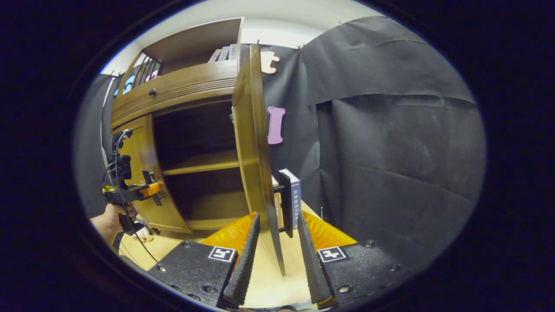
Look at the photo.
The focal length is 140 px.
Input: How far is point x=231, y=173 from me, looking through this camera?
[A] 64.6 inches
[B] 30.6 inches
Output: B
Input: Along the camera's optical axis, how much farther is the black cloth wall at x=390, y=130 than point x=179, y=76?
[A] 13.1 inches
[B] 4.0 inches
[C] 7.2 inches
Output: C
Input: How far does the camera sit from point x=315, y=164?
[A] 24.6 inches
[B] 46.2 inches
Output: B
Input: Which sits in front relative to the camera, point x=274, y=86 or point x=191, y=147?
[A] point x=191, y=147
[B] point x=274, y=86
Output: A
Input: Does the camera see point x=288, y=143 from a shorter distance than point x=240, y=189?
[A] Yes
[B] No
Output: B
